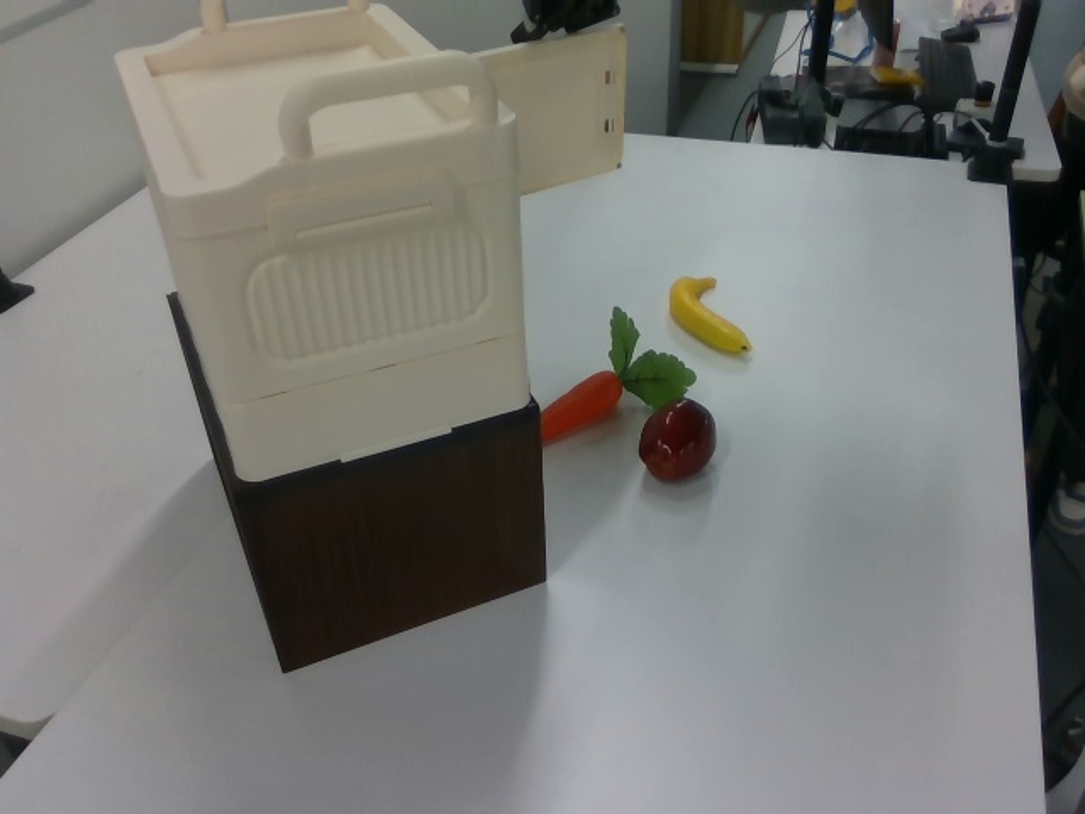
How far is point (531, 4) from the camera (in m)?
1.000
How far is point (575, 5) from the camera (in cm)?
102.4
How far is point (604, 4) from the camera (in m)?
1.046
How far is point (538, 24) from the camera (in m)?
1.038
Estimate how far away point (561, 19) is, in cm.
103.8
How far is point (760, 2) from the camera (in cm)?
85.0
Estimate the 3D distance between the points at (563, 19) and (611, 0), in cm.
5.4
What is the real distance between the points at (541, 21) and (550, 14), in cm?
1.1
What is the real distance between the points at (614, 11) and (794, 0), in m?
0.253
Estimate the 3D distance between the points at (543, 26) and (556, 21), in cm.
1.5
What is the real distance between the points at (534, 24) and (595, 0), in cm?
6.7
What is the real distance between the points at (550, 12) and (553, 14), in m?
0.006
